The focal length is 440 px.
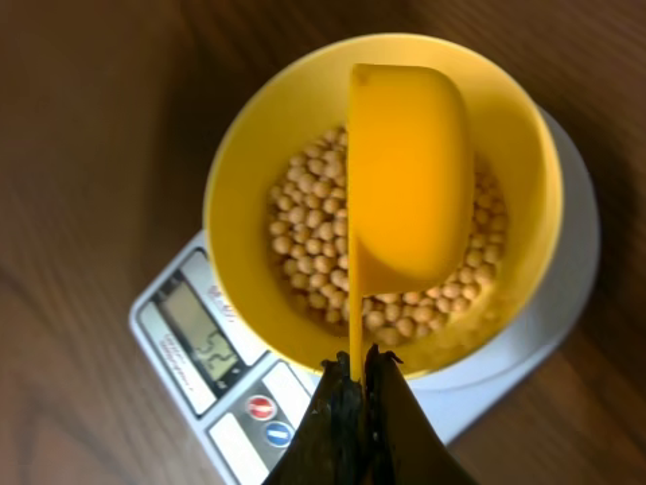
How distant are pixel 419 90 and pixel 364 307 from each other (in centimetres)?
8.9

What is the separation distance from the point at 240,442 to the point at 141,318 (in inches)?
3.36

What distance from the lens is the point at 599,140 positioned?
0.20m

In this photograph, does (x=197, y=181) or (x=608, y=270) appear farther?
(x=197, y=181)

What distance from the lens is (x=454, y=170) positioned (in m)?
0.10

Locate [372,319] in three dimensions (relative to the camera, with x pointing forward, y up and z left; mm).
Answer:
(166, -30, -19)

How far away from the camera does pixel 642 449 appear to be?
0.17 m

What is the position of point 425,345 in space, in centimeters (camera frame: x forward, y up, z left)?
(15.6, -3.7, -3.7)

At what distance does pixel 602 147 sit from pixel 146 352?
25.4cm

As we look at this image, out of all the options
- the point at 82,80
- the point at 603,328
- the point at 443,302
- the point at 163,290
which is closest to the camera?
the point at 443,302

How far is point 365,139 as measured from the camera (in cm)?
9.9

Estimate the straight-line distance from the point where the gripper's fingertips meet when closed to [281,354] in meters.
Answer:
0.06

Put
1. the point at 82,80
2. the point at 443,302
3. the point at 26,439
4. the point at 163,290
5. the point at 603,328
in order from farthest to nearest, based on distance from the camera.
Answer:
the point at 82,80
the point at 26,439
the point at 163,290
the point at 603,328
the point at 443,302

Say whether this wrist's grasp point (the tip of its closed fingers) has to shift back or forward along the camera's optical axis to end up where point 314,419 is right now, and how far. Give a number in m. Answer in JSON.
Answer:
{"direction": "back", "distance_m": 0.021}

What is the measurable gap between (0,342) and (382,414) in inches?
12.03

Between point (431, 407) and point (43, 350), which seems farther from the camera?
point (43, 350)

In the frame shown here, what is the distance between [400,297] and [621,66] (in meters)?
0.17

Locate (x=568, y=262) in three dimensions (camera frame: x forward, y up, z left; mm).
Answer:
(163, -8, -95)

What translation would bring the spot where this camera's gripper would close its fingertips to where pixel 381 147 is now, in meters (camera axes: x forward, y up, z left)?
(0.004, 0.056, -0.008)

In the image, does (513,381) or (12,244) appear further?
(12,244)

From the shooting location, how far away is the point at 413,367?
0.479 feet

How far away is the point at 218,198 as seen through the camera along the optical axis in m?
0.17

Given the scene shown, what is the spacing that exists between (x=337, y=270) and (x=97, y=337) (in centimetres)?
17.2

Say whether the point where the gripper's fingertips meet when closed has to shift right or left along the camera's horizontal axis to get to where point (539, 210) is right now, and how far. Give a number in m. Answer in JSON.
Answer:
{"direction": "right", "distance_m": 0.067}

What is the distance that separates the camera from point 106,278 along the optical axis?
273 millimetres

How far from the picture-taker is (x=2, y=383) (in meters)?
0.28

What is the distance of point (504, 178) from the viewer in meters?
0.16
